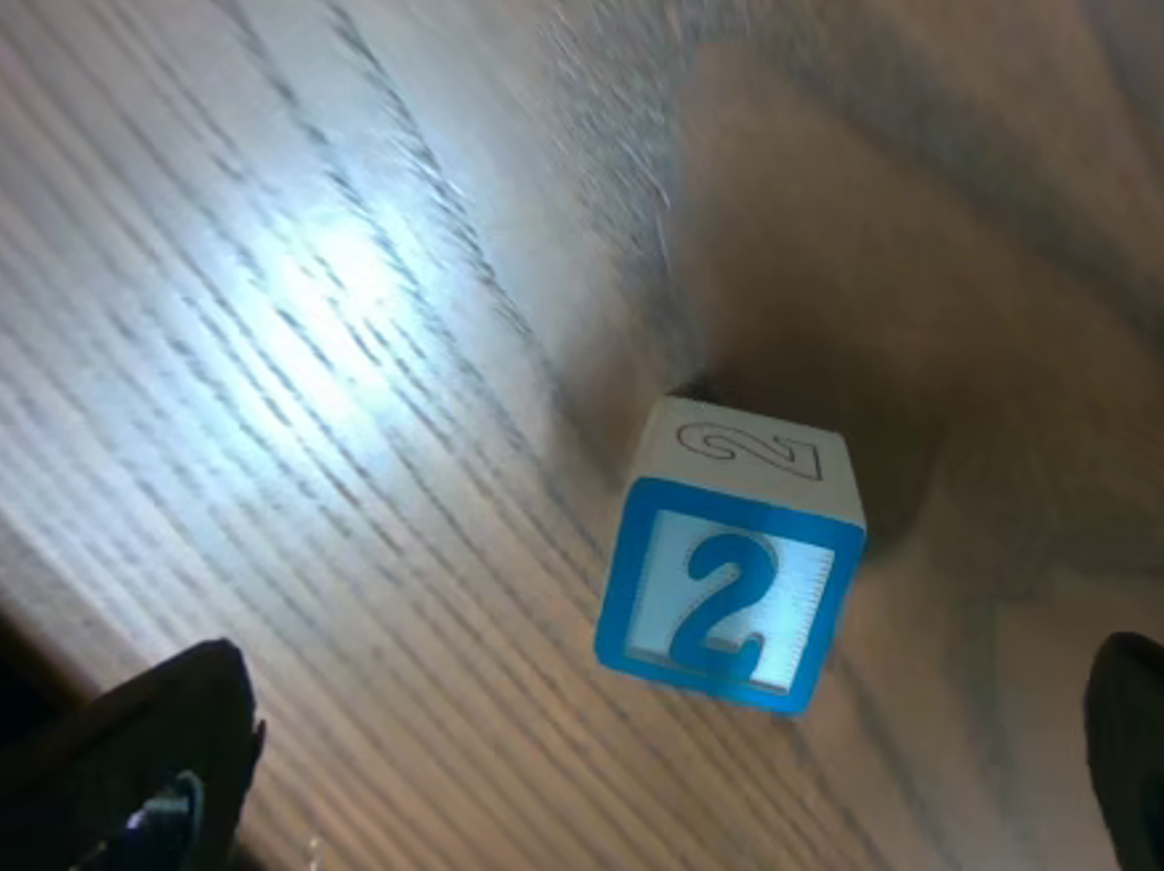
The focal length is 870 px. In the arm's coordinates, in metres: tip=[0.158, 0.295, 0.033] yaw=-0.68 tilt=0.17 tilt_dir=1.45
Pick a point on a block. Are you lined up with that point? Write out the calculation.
Block: pixel (745, 521)
Spot straight below the gripper: (667, 626)
Error right in the image ≈ 0.009 m
Error up in the image ≈ 0.015 m
Image right, in the arm's axes = (cos(yaw), sin(yaw)) = (cos(-0.68), sin(-0.68)) = (0.778, -0.629)
Image up, in the arm's axes = (-sin(yaw), cos(yaw)) = (0.629, 0.778)
Move = error right * image right + error up * image up = 0.009 * (0.778, -0.629) + 0.015 * (0.629, 0.778) = (0.016, 0.006) m
Goal = tip + move = (0.158, 0.295) + (0.016, 0.006) = (0.174, 0.301) m
Distance to move = sqrt(0.016^2 + 0.006^2) = 0.017 m
Lined up (within 0.02 m)? 0.017 < 0.02, so yes
